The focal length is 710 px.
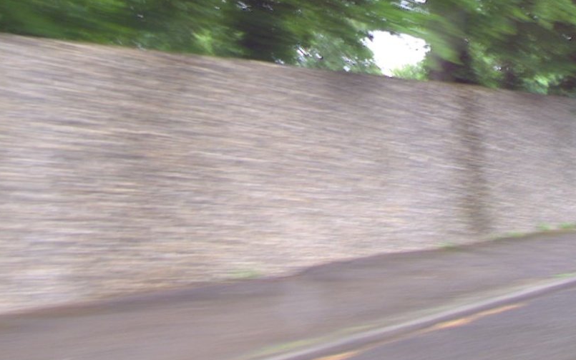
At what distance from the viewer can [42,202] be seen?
5871 millimetres

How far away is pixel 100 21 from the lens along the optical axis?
8114 millimetres

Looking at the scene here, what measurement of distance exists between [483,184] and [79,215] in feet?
21.0

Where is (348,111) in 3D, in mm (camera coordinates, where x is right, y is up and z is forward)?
(723, 794, 8556)

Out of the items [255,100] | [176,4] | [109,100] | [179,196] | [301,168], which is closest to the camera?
[109,100]

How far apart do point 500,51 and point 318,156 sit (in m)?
4.14

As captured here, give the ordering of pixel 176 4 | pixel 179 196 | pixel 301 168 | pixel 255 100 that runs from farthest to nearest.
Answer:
1. pixel 176 4
2. pixel 301 168
3. pixel 255 100
4. pixel 179 196

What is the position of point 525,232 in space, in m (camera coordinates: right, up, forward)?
(3.57, -0.75, 11.07)

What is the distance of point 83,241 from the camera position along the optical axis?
6.14 meters

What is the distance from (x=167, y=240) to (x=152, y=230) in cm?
20

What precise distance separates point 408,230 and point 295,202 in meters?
2.10

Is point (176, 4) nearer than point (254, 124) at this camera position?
No

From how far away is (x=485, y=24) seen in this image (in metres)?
10.3

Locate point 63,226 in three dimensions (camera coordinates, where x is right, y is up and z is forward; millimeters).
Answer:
(-1918, -384, 5973)

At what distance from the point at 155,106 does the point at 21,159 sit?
1413mm

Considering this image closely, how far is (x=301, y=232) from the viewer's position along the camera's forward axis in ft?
26.0

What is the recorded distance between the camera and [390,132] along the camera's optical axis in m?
9.05

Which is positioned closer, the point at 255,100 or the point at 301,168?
the point at 255,100

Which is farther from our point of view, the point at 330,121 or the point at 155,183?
the point at 330,121

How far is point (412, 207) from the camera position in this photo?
9.38 metres

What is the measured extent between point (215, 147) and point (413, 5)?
12.6 feet

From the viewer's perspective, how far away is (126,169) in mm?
6420

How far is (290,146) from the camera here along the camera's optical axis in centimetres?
788
